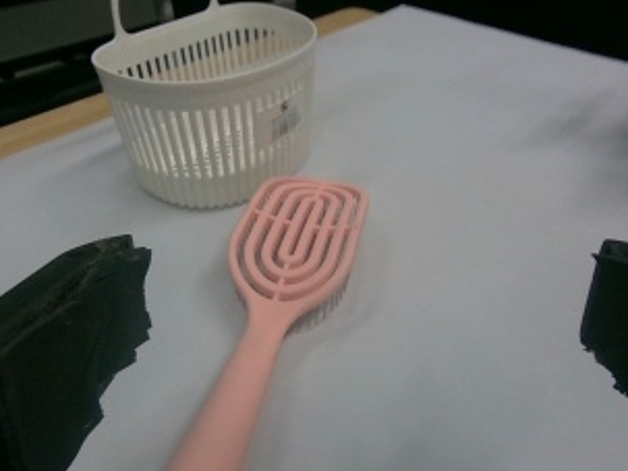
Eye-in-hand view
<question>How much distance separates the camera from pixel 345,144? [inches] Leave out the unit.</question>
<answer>16.0</answer>
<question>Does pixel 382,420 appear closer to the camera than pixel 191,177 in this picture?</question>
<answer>Yes</answer>
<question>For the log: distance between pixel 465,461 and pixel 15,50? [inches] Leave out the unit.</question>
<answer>73.6</answer>
